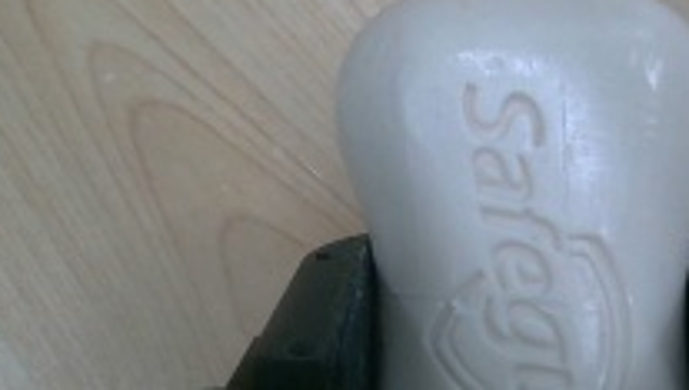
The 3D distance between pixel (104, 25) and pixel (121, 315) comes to 0.058 meters.
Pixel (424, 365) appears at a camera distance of 0.084 meters.
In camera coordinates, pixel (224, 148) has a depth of 0.147 meters.
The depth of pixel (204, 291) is 0.142 meters.
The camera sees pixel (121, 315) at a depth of 0.144 meters.
